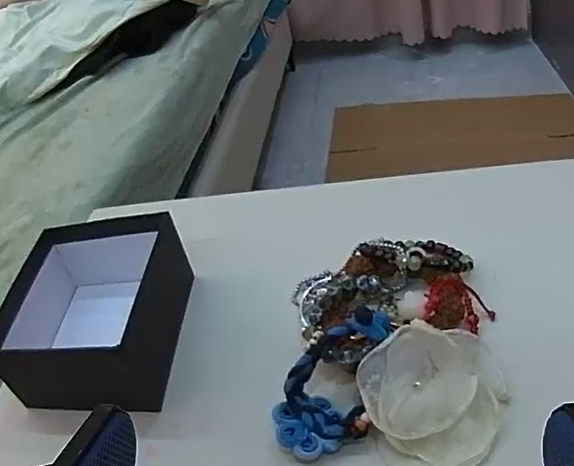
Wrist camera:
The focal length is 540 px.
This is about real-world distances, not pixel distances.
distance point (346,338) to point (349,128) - 1.176 meters
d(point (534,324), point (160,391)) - 0.221 meters
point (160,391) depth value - 0.301 meters
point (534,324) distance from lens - 0.284 meters
